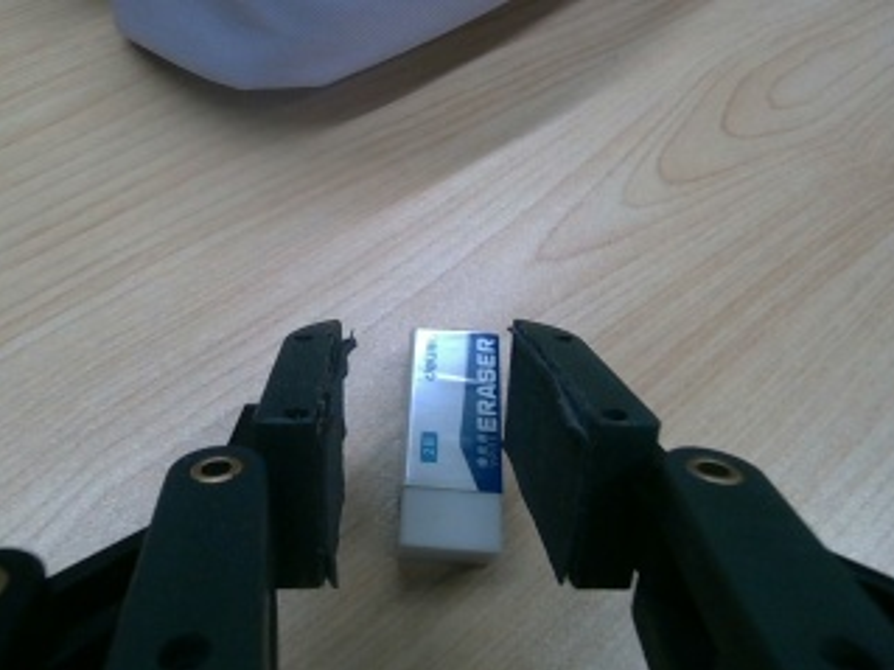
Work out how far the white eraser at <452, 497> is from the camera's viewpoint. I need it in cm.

9cm.

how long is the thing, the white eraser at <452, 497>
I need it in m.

0.04m.

